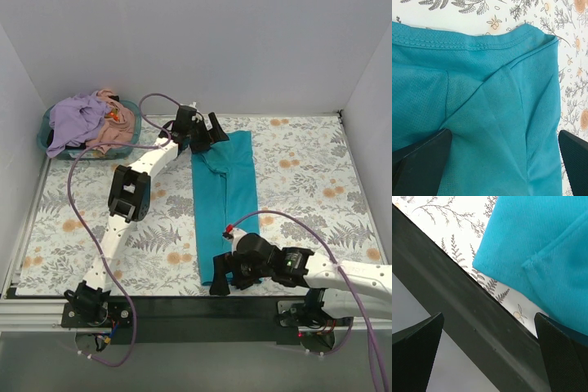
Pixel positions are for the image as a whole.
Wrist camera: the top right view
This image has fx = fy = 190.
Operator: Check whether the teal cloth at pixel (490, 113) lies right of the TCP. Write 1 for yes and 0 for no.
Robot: 0
